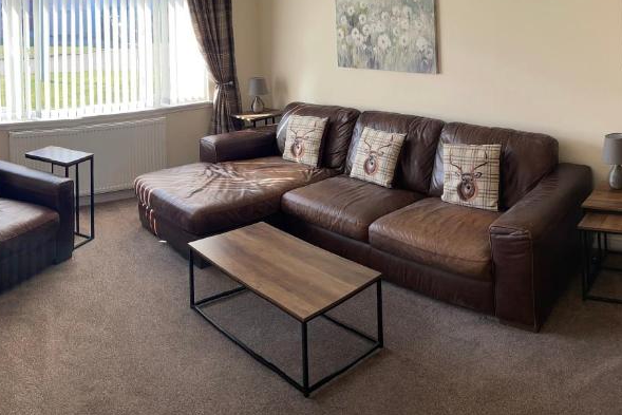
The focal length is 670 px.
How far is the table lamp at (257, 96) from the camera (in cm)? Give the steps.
Opposite edges: (257, 76), (259, 112)
Actual span ≈ 32.5 cm
Apparent span = sqrt((259 - 257)^2 + (112 - 76)^2) = 36 px
Depth = focal length * actual span / apparent span = 670 * 32.5 / 36 = 604.9 cm
